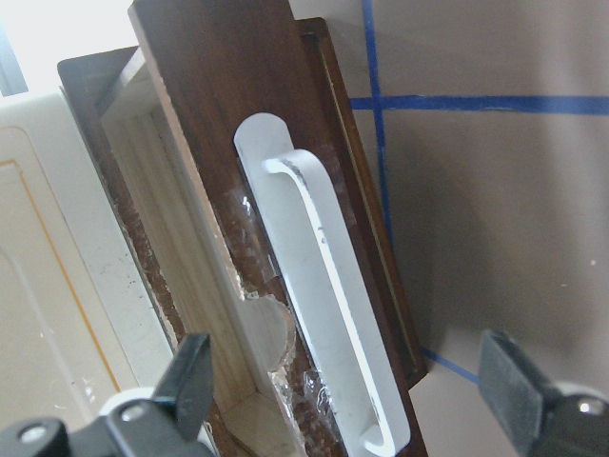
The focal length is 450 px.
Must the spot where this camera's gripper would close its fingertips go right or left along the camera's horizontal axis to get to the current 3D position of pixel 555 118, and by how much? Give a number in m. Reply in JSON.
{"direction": "right", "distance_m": 0.123}

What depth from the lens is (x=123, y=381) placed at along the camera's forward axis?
285 mm

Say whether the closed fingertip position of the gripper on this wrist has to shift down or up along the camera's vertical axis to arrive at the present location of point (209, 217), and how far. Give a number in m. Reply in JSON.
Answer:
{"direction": "up", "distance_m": 0.043}

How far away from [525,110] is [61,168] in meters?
0.28

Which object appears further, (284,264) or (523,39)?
(523,39)

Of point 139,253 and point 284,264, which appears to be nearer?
point 284,264

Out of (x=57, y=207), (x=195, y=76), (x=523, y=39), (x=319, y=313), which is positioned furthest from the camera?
(x=57, y=207)

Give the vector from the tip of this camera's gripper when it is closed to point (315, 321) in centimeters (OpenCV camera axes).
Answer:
(-1.0, 0.8, 6.3)

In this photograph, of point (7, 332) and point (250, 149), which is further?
point (7, 332)

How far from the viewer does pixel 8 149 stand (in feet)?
0.83

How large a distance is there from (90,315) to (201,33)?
184 millimetres

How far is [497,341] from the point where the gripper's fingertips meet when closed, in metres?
0.05

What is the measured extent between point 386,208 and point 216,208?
216 mm

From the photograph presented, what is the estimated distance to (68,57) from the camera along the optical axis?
10.45 inches

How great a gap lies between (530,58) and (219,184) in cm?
18.3

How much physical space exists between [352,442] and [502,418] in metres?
0.13

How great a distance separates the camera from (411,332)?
1.361 feet

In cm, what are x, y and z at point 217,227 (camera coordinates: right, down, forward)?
(-4.3, 0.0, 20.0)

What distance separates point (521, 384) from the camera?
0.11 metres

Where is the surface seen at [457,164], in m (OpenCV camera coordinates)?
(0.102, -0.044, 0.312)

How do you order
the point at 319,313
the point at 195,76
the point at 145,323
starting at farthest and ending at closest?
the point at 145,323 → the point at 319,313 → the point at 195,76

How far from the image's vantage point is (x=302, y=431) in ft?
0.74

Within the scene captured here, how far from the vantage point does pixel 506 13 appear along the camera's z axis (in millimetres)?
245

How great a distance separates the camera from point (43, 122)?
0.860 ft

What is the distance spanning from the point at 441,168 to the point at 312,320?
0.545 ft

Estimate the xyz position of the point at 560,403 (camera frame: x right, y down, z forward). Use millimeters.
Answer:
(57, 40, 101)

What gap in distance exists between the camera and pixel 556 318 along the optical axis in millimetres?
297
